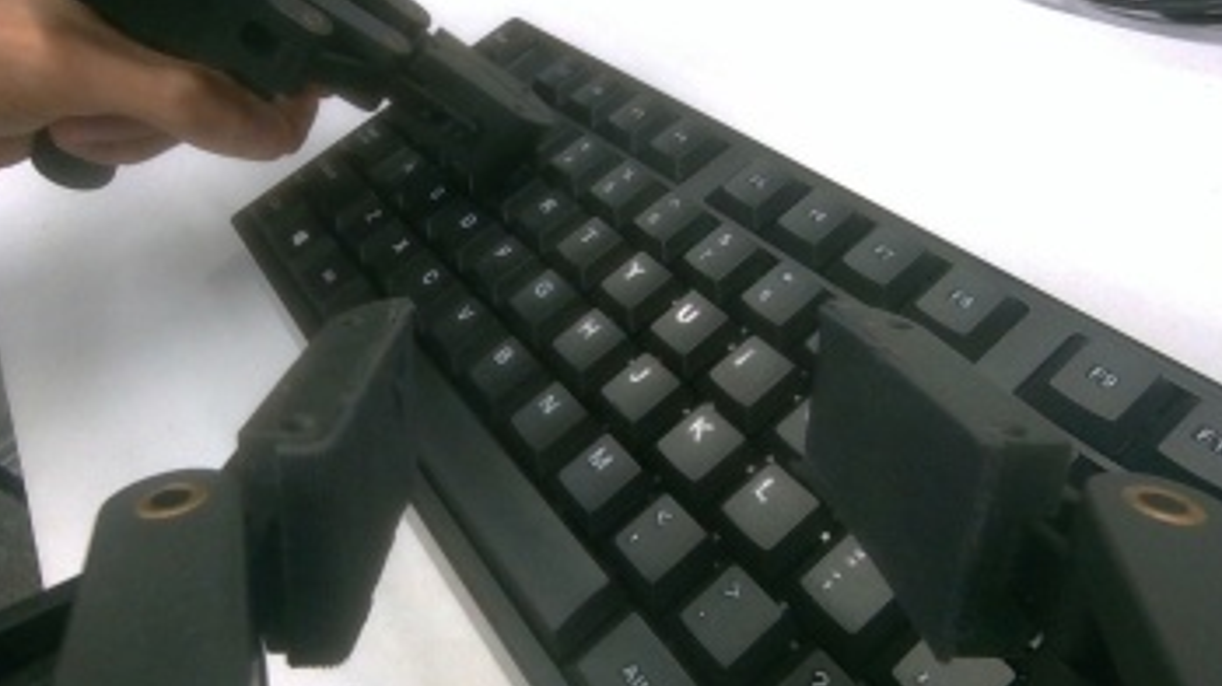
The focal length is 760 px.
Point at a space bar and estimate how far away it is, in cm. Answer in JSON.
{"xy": [547, 572], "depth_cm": 14.9}
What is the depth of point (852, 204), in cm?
18.2
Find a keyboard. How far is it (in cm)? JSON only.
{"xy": [614, 285], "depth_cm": 18.6}
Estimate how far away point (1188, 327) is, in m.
0.162
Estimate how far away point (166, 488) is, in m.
0.067
